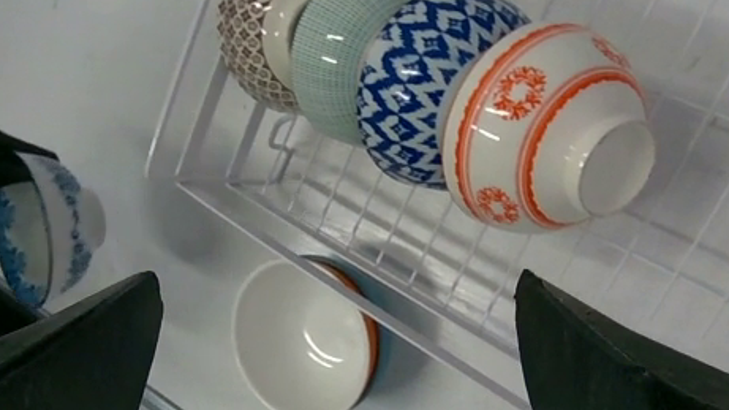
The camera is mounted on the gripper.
**How wide is the white bowl @ (546, 133) where the fingers would close on it?
[A] 5.0 centimeters [B] 16.7 centimeters [C] 9.1 centimeters [D] 30.4 centimeters**
C

**Range to the blue-white floral bowl @ (48, 222)?
[A] 87.3 centimeters [B] 42.4 centimeters**
B

**Is the pale green bowl @ (347, 15) or the white bowl @ (546, 133) the nearer one?
[A] the white bowl [B] the pale green bowl**
A

